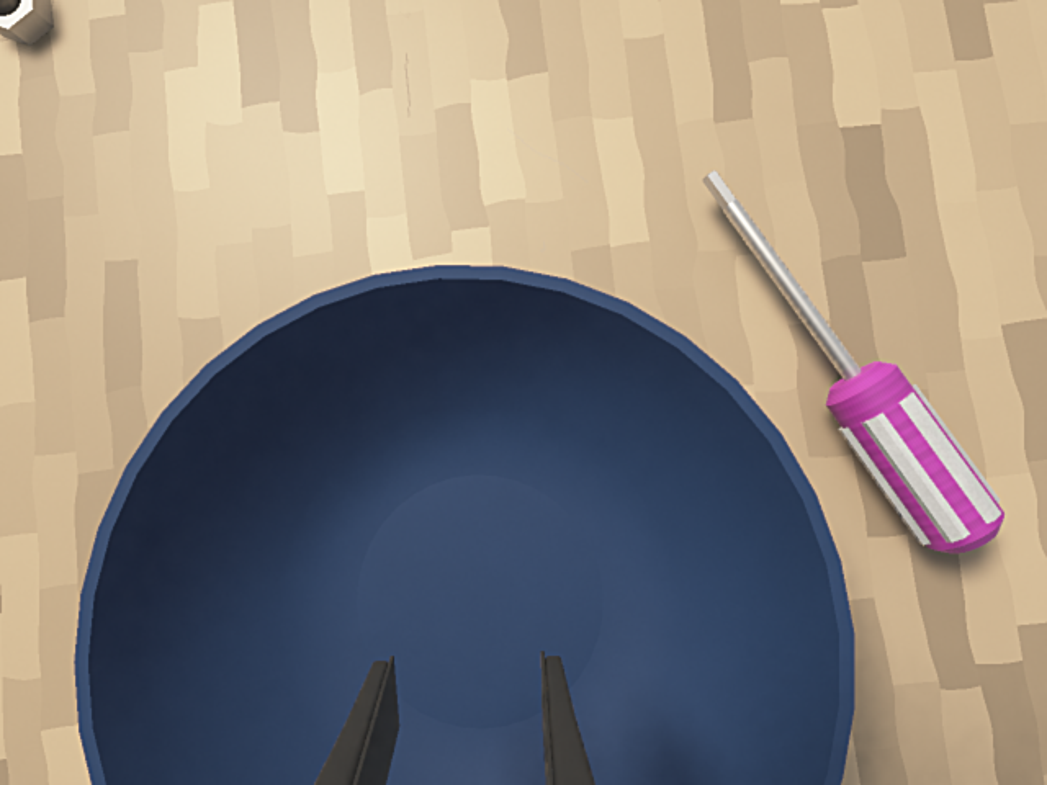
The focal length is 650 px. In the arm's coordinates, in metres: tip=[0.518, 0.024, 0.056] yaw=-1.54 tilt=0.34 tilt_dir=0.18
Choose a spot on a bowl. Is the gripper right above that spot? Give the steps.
Bowl: at (465, 551)
Where the gripper would land: (500, 605)
Error right in the picture ≈ -0.009 m
Error up in the picture ≈ 0.014 m
Picture right, in the arm's axes = (cos(yaw), sin(yaw)) = (cos(-1.54), sin(-1.54)) = (0.031, -1.000)
Picture up, in the arm's axes = (-sin(yaw), cos(yaw)) = (1.000, 0.031)
Move = error right × picture right + error up × picture up = -0.009 × (0.031, -1.000) + 0.014 × (1.000, 0.031) = (0.014, 0.009) m
New position = tip + move = (0.518, 0.024) + (0.014, 0.009) = (0.532, 0.033) m
Distance to move = √(0.014² + 0.009²) = 0.017 m
Lined up (within 0.02 m)? 0.017 < 0.02, so yes
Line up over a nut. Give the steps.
Nut: at (25, 20)
Where the gripper would land: (500, 605)
Error right in the picture ≈ -0.137 m
Error up in the picture ≈ 0.173 m
Picture right, in the arm's axes = (cos(yaw), sin(yaw)) = (cos(-1.54), sin(-1.54)) = (0.031, -1.000)
Picture up, in the arm's axes = (-sin(yaw), cos(yaw)) = (1.000, 0.031)
Move = error right × picture right + error up × picture up = -0.137 × (0.031, -1.000) + 0.173 × (1.000, 0.031) = (0.169, 0.142) m
New position = tip + move = (0.518, 0.024) + (0.169, 0.142) = (0.687, 0.166) m
Distance to move = √(0.169² + 0.142²) = 0.221 m
Lined up before moving (within 0.02 m)? 0.221 ≥ 0.02, so no
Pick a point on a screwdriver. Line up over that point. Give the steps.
Screwdriver: at (887, 421)
Where the gripper would land: (500, 605)
Error right in the picture ≈ 0.098 m
Error up in the picture ≈ 0.045 m
Picture right, in the arm's axes = (cos(yaw), sin(yaw)) = (cos(-1.54), sin(-1.54)) = (0.031, -1.000)
Picture up, in the arm's axes = (-sin(yaw), cos(yaw)) = (1.000, 0.031)
Move = error right × picture right + error up × picture up = 0.098 × (0.031, -1.000) + 0.045 × (1.000, 0.031) = (0.048, -0.097) m
New position = tip + move = (0.518, 0.024) + (0.048, -0.097) = (0.566, -0.073) m
Distance to move = √(0.048² + (-0.097)²) = 0.108 m
Lined up before moving (within 0.02 m)? 0.108 ≥ 0.02, so no
